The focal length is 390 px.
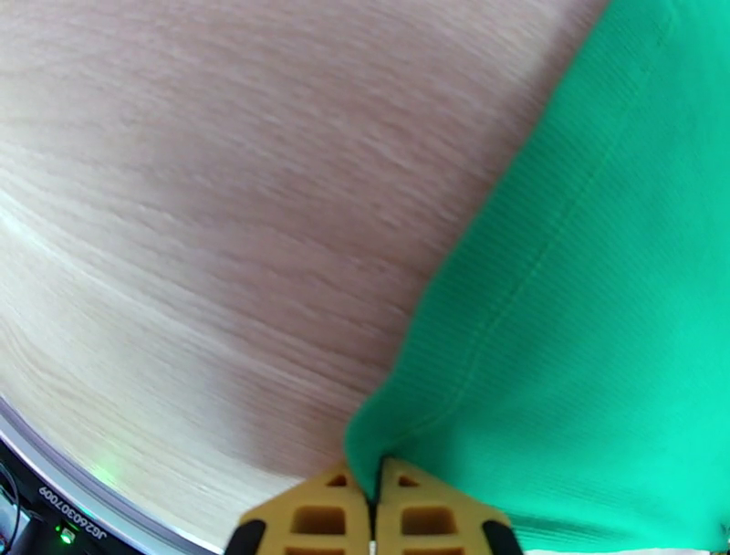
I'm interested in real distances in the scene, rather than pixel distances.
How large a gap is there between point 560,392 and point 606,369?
1.4 centimetres

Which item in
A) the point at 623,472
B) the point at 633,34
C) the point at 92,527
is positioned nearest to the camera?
the point at 633,34

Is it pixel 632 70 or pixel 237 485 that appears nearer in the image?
pixel 632 70

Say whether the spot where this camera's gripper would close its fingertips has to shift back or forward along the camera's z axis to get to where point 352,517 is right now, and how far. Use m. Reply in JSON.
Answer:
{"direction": "back", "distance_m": 0.027}

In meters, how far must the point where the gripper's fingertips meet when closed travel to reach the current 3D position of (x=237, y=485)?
0.043

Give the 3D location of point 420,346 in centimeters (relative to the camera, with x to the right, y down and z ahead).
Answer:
(1.0, 1.2, 7.6)

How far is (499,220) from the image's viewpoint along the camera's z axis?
69 mm

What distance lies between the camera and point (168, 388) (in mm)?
85

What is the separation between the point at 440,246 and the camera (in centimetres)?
7.1

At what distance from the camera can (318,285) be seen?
7.5 centimetres

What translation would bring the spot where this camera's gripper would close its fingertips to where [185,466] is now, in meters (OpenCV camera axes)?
(-0.057, 0.006, 0.004)

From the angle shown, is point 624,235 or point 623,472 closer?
point 624,235

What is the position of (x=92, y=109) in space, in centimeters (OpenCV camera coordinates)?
(-6.4, -4.0, 6.2)

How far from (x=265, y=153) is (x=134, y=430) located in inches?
3.46

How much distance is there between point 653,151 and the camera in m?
0.061

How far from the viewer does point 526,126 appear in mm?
63

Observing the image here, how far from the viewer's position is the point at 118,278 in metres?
0.075

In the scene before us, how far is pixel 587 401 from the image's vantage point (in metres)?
0.082

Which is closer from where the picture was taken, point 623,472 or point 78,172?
point 78,172

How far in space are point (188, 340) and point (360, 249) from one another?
0.045 meters

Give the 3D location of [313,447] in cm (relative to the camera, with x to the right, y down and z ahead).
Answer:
(-1.4, 4.0, 8.9)

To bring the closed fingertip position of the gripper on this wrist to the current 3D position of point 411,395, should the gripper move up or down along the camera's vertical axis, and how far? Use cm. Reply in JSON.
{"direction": "up", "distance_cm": 2.5}

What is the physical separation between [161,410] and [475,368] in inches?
3.16

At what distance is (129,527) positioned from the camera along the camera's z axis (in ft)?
0.377

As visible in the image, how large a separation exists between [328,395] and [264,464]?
1.22 inches

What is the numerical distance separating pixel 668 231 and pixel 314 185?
0.080 meters

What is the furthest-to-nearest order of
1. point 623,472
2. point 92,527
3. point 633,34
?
point 92,527
point 623,472
point 633,34
